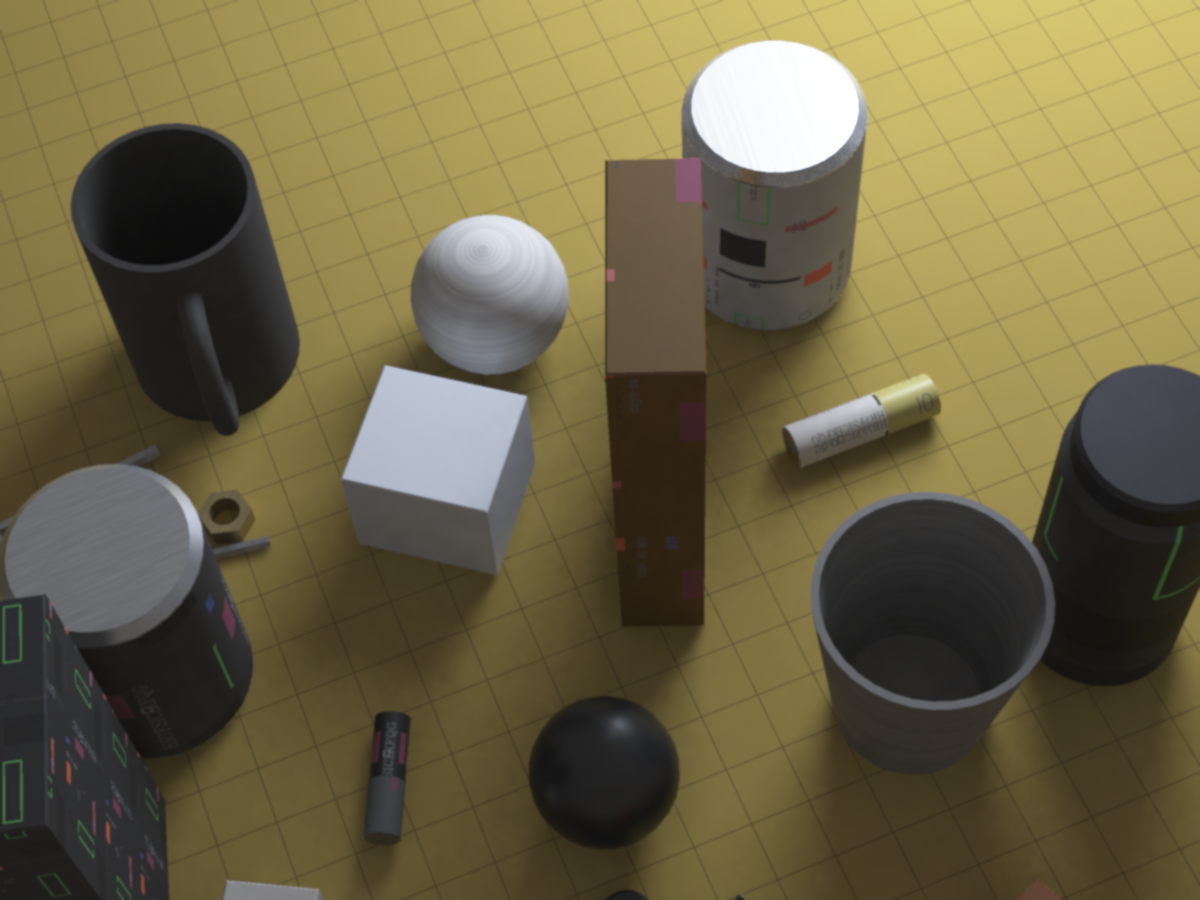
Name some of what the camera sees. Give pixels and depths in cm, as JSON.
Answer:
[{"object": "block", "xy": [440, 469], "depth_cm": 84.7}]

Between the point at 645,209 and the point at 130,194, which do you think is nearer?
the point at 645,209

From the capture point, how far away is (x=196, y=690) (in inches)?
31.96

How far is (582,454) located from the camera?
2.987 feet

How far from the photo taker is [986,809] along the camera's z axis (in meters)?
0.82

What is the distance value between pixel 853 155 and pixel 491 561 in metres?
0.22

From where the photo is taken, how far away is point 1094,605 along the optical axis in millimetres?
788

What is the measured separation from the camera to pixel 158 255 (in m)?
0.93

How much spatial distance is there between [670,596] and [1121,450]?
0.636ft

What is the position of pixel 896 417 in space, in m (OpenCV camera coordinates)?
(0.123, -0.013, 0.897)

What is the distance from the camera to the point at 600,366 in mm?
932

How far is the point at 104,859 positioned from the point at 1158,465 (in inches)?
14.81

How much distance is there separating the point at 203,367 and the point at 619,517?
0.580 feet

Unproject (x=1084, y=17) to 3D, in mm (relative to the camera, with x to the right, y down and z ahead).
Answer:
(228, -204, 1020)

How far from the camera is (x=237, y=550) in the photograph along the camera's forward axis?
0.89 meters

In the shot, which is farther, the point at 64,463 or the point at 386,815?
the point at 64,463

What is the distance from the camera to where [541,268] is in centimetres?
89.0

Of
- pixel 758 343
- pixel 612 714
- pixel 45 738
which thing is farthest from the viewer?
pixel 758 343
